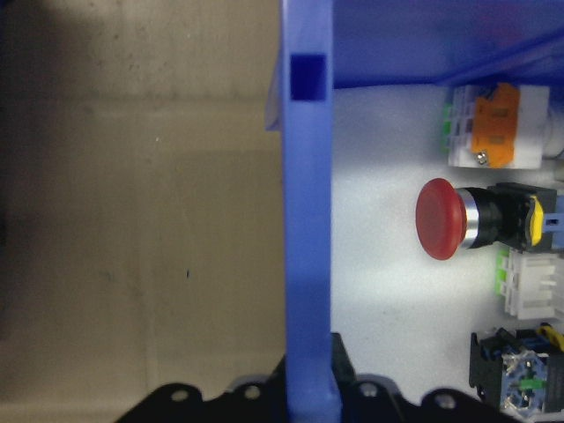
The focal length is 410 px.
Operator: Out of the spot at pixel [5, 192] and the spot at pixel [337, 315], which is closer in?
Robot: The spot at pixel [337, 315]
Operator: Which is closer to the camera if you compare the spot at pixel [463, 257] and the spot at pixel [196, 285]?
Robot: The spot at pixel [463, 257]
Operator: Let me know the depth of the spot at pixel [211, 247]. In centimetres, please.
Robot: 31.5 centimetres
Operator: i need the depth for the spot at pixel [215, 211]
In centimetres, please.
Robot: 31.0 centimetres
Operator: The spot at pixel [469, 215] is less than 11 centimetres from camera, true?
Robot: Nope
